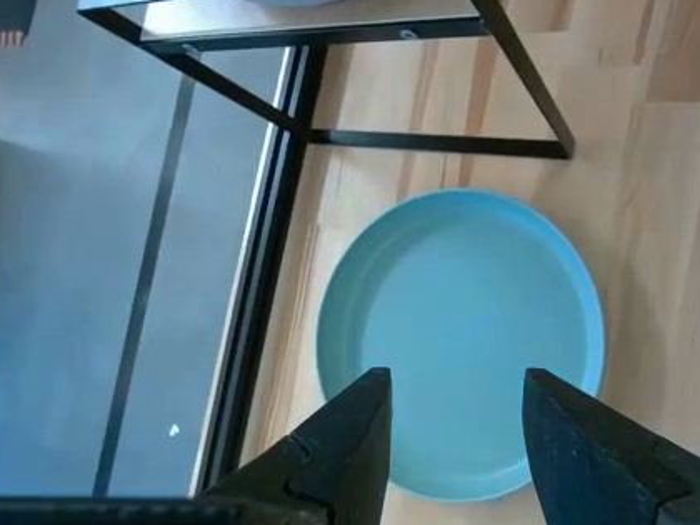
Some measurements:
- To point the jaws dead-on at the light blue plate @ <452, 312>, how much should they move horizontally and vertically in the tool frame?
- 1.3 cm to the right; 6.9 cm down
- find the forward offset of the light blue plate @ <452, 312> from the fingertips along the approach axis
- approximately 22.3 cm
